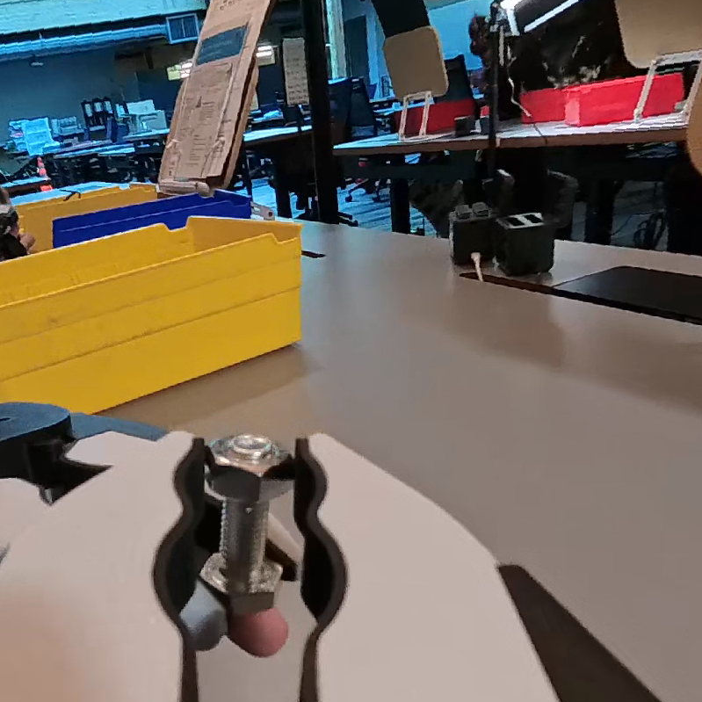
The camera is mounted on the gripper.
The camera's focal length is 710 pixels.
Q: Out of the surface at <645, 623> and the surface at <133, 618>, which is closer in?
A: Should be the surface at <133, 618>.
Q: Farther one, the surface at <407, 378> or the surface at <610, 691>?
A: I'd go with the surface at <407, 378>.
Q: Length of the straight line joining the surface at <421, 525> and the surface at <407, 378>? (Unit: centimetres) Round it.
A: About 46 centimetres, straight-line.
